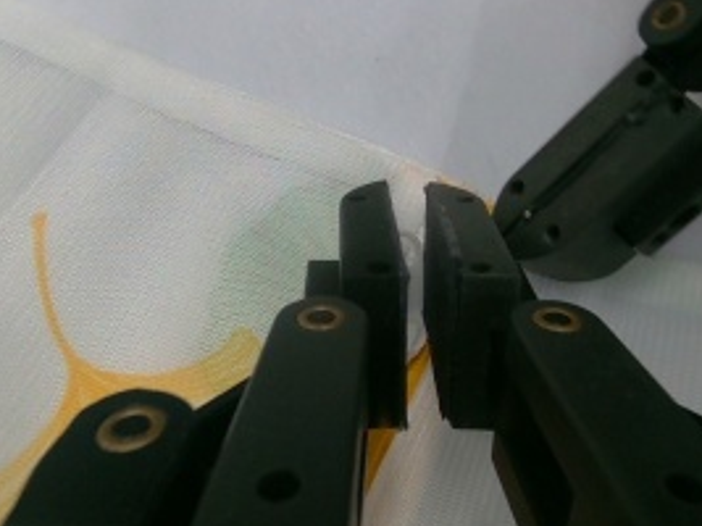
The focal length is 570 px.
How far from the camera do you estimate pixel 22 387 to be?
0.10 metres

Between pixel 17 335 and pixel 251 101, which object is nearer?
pixel 17 335

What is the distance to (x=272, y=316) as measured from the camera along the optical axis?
0.11 m

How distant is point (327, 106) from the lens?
0.13m

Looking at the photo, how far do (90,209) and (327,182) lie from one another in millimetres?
46

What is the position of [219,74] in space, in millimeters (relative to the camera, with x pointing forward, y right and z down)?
(126, -29, -42)

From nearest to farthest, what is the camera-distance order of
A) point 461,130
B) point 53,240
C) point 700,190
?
point 700,190 → point 53,240 → point 461,130

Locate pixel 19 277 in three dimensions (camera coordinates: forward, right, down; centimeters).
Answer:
(10.4, -5.9, 0.3)

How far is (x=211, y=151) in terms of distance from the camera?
0.388 ft

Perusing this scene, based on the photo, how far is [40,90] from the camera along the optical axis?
0.392 feet

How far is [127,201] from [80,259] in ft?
0.05

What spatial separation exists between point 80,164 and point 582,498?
10.6cm

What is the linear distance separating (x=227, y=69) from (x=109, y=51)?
0.085 feet

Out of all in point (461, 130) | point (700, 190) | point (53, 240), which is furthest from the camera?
point (461, 130)

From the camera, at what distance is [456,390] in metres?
0.07

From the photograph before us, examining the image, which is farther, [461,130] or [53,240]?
[461,130]

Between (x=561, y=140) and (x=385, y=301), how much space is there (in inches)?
1.93

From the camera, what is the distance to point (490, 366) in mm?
70

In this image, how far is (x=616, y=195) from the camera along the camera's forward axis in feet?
0.29

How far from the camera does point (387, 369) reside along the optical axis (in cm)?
7.1

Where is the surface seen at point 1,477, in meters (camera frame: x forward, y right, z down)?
(0.091, -0.054, 0.033)

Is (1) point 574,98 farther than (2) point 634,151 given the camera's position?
Yes

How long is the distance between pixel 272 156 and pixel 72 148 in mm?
40
